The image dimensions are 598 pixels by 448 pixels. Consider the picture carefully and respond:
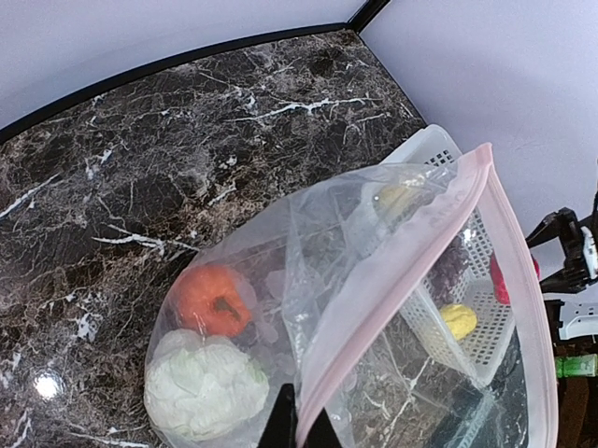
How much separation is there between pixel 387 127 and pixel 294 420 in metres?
0.57

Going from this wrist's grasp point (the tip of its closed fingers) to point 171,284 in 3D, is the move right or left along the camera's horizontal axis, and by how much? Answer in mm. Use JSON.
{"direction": "left", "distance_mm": 130}

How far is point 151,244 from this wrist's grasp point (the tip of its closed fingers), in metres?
0.28

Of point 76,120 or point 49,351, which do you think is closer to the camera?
point 49,351

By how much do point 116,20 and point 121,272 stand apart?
29.4cm

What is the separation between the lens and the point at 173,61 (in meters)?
0.40

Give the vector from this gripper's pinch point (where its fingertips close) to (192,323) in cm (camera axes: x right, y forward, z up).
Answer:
(-9.7, 19.6, -4.0)

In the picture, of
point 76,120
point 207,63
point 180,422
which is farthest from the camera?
point 207,63

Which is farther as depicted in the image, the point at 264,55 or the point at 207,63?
the point at 264,55

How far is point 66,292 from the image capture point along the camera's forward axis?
0.27 m

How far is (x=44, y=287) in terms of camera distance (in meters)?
0.26

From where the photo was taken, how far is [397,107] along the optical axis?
1.980 feet

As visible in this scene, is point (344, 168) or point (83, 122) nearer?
point (83, 122)

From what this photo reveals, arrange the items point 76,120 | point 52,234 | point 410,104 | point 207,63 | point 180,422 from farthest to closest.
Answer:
point 410,104, point 207,63, point 76,120, point 52,234, point 180,422

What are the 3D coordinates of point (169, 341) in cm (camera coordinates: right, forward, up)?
(-10.7, 25.8, -10.2)

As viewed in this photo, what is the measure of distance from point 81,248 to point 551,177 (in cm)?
83.3

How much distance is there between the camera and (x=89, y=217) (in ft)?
0.99

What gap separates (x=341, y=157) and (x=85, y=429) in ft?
1.63

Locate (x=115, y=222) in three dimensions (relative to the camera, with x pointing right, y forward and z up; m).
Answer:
(-0.191, 0.314, 0.003)

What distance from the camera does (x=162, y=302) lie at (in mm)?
314

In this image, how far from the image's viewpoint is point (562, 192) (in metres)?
0.52

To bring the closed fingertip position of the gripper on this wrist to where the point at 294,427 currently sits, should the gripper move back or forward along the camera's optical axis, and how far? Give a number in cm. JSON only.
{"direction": "back", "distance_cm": 1.9}

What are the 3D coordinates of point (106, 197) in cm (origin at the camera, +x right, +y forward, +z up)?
(-20.5, 31.6, 3.1)

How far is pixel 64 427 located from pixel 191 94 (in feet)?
1.42

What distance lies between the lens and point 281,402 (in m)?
0.08

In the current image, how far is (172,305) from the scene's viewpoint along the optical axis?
0.30 meters

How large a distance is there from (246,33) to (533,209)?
2.329 ft
